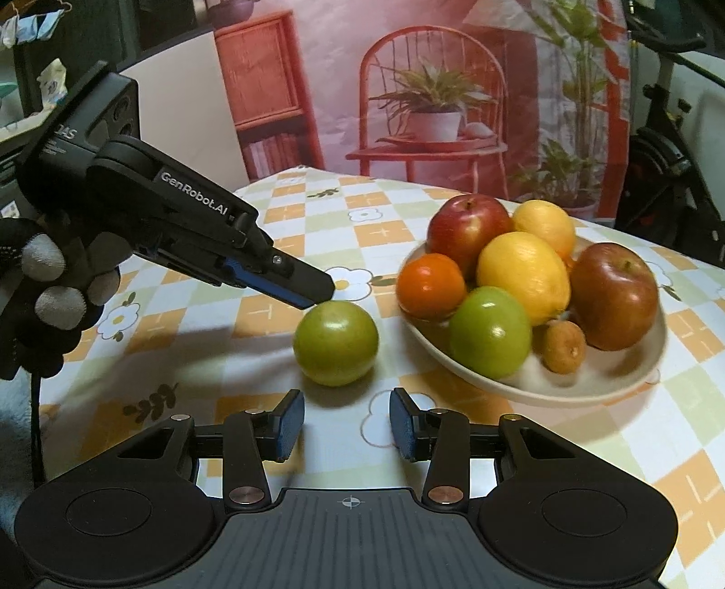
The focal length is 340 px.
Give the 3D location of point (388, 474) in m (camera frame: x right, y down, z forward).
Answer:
(0.019, 0.073, 0.144)

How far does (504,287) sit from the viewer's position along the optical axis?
176 millimetres

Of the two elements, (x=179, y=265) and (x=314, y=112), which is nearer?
(x=179, y=265)

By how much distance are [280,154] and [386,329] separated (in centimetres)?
75.1

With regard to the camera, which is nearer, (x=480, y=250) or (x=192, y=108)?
(x=480, y=250)

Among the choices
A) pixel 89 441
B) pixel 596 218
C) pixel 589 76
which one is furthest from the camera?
pixel 596 218

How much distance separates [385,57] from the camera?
652 millimetres

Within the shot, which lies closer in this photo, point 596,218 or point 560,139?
point 560,139

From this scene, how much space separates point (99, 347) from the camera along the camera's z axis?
257 millimetres

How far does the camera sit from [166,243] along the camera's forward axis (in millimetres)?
181

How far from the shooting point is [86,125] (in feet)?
0.362

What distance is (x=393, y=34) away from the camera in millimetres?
609

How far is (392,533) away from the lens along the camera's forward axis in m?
0.048

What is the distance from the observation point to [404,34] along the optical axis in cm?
60.9

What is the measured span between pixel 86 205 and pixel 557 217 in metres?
0.299

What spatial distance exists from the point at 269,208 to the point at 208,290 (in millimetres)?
202

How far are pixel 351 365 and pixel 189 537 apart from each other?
0.118m

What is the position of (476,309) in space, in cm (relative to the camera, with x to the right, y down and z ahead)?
(6.2, -0.4, 15.6)

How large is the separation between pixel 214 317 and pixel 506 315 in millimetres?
219

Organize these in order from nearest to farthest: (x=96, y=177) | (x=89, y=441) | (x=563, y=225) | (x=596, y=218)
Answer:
(x=96, y=177), (x=89, y=441), (x=563, y=225), (x=596, y=218)

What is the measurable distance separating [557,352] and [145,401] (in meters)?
0.259

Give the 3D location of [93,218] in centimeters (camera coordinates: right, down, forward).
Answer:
(-13.2, -5.2, 13.4)

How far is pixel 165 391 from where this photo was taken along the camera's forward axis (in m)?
0.205
